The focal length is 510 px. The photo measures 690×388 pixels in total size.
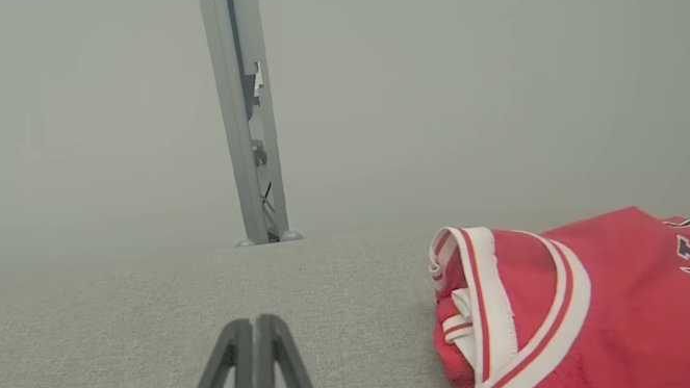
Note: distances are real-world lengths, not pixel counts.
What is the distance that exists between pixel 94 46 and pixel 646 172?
2.670 feet

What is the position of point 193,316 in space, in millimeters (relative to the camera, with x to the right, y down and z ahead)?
(-118, 95, 381)

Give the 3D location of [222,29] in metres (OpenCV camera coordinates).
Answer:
(-0.168, -0.219, 0.719)

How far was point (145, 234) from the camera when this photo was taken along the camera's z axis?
30.93 inches

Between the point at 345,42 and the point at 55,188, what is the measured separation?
1.560 feet

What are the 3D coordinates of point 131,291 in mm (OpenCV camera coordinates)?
(-192, 86, 432)

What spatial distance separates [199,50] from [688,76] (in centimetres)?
66.3

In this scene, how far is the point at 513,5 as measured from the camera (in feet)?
2.478

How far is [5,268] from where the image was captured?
75.8cm

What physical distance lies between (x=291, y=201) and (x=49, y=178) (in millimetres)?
375

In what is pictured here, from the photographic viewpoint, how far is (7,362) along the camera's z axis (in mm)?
337

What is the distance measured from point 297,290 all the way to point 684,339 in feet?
0.820

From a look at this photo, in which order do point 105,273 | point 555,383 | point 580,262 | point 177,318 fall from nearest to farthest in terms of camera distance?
point 555,383 → point 580,262 → point 177,318 → point 105,273

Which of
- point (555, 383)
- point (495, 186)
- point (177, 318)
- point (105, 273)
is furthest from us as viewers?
point (495, 186)

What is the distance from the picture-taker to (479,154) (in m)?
0.819

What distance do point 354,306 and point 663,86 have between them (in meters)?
0.638

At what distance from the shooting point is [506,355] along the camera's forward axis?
10.96 inches

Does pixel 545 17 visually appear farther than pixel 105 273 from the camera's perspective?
Yes

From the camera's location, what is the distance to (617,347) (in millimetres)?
263

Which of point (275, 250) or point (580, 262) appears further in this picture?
point (275, 250)

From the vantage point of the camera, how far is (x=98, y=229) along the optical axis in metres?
0.771

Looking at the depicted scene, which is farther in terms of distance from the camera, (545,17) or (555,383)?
(545,17)

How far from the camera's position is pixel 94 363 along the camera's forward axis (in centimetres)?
33.1
